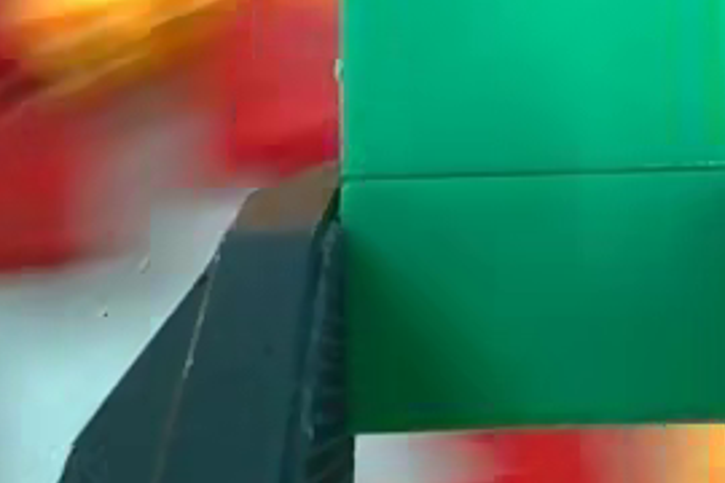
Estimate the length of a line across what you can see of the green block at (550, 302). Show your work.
Real size ~ 1.9 cm
Endpoints: (546, 179), (555, 426)
Size in pixels = sqrt((555 - 546)**2 + (426 - 179)**2) = 247 px
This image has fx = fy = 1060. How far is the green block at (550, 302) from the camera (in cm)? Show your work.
Depth = focal length * real size / size in pixels = 1060 * 1.9 / 247 = 8.2 cm
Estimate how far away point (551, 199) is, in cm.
8.4
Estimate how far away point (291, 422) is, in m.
0.063
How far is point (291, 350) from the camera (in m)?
0.067
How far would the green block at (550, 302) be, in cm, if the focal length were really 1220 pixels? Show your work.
Depth = focal length * real size / size in pixels = 1220 * 1.9 / 247 = 9.4 cm
